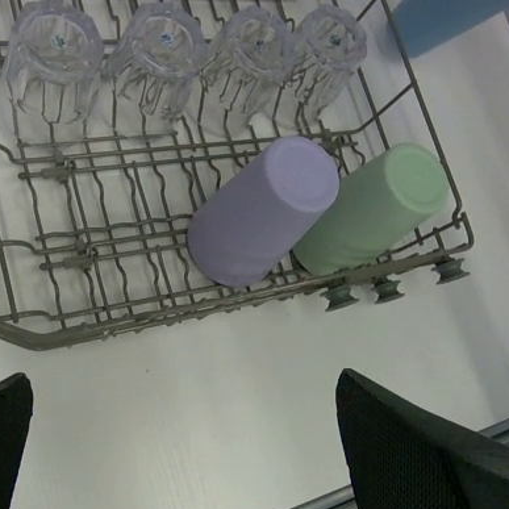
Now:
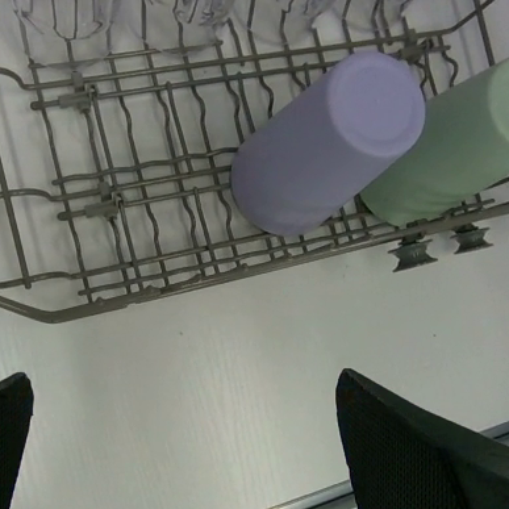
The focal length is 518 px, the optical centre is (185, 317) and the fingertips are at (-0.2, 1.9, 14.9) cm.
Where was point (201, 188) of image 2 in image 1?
[163, 246]
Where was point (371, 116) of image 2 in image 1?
[299, 181]
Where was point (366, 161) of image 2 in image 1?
[298, 215]
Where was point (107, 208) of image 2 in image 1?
[82, 261]
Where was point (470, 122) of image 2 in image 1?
[374, 192]
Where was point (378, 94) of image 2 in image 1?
[303, 165]
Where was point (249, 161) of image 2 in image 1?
[202, 223]
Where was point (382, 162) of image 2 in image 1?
[310, 217]
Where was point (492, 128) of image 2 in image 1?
[391, 195]
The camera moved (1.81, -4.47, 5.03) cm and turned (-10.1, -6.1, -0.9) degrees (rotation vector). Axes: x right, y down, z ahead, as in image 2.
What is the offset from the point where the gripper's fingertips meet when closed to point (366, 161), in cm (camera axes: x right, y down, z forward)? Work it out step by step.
Match in image 1: (298, 215)
Lens distortion: small
Corrected for the turn = (298, 215) rotated by (10.1, 6.1, 0.9) degrees = (368, 113)
Shift in y = 113 - 161 = -48 px
Pixels from centre = 113 - 317 = -204 px
Depth = (focal length * move down - pixels from centre * move ahead) / shift = (518 * (-4.47) - (-204) * 5.03) / (-48) = (-2315.46 - (-1026.12)) / (-48) = -1289.34 / (-48) = 26.9 cm
Right of the camera = (x - centre x) * depth / focal length = (366 - 185) * 26.9 / 518 = 9.4 cm
Down from the camera = (y - centre y) * depth / focal length = (161 - 317) * 26.9 / 518 = -8.1 cm
Offset = (right, down, depth) - fingertips = (9.4, -8.1, 26.9) - (-0.2, 1.9, 14.9) = (9.6, -10.0, 12.0) cm
Between the fingers? no
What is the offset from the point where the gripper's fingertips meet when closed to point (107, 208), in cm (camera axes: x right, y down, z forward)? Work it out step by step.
Match in image 1: (82, 261)
Lens distortion: small
Corrected for the turn = (82, 261) rotated by (10.1, 6.1, 0.9) degrees = (137, 166)
Shift in y = 166 - 208 = -42 px
Pixels from centre = 166 - 317 = -151 px
Depth = (focal length * move down - pixels from centre * move ahead) / shift = (518 * (-4.47) - (-151) * 5.03) / (-42) = (-2315.46 - (-759.53)) / (-42) = -1555.93 / (-42) = 37.0 cm
Right of the camera = (x - centre x) * depth / focal length = (107 - 185) * 37.0 / 518 = -5.6 cm
Down from the camera = (y - centre y) * depth / focal length = (208 - 317) * 37.0 / 518 = -7.8 cm
Offset = (right, down, depth) - fingertips = (-5.6, -7.8, 37.0) - (-0.2, 1.9, 14.9) = (-5.4, -9.7, 22.1) cm
Between the fingers? no
